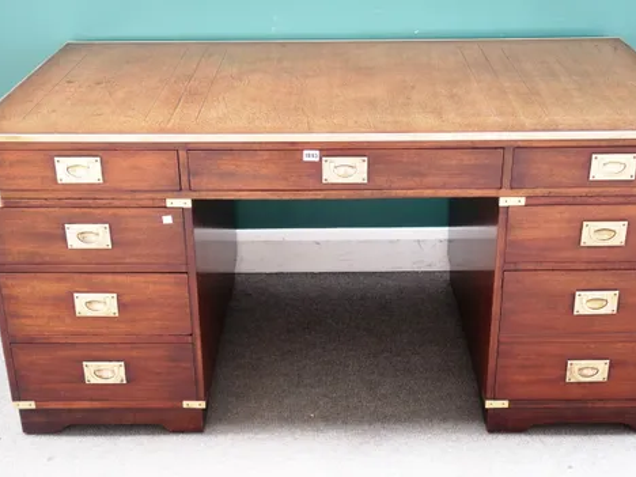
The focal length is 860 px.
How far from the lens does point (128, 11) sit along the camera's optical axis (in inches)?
88.1

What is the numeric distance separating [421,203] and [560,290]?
0.77 meters

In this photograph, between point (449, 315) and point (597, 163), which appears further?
point (449, 315)

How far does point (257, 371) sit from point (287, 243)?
19.4 inches

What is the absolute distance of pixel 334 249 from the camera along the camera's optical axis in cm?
252

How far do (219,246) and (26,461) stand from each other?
0.65 metres

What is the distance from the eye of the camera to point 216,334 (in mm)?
2119

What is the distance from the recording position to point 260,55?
2.11 meters

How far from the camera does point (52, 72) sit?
6.57 feet

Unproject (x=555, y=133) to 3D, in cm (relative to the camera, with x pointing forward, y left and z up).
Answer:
(158, -44, 19)

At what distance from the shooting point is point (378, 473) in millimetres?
1794

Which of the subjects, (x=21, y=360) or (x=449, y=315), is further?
(x=449, y=315)

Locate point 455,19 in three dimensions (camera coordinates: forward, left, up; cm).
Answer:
(223, -36, 57)

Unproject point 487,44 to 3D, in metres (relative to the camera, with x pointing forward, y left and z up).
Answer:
(2.18, -0.43, 0.49)

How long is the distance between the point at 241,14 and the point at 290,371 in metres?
0.92

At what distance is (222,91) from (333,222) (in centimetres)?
74

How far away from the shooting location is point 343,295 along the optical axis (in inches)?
96.4

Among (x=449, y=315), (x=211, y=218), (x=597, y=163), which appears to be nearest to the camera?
(x=597, y=163)

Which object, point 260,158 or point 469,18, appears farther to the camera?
point 469,18

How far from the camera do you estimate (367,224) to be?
249 cm

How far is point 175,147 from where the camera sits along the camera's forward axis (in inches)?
63.5

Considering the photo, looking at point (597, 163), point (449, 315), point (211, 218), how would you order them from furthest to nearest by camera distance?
point (449, 315) → point (211, 218) → point (597, 163)

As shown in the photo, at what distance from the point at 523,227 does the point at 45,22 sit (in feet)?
4.46
